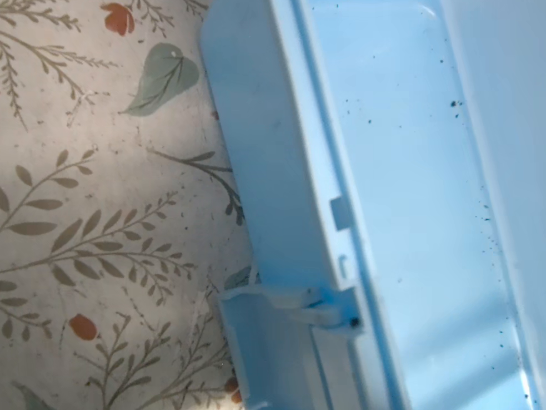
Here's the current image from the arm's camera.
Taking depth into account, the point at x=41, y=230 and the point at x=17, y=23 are 7 cm apart.
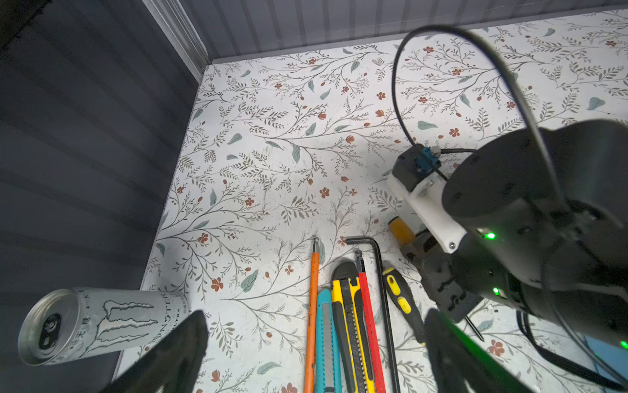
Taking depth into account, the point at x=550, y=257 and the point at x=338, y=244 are 24 cm apart.
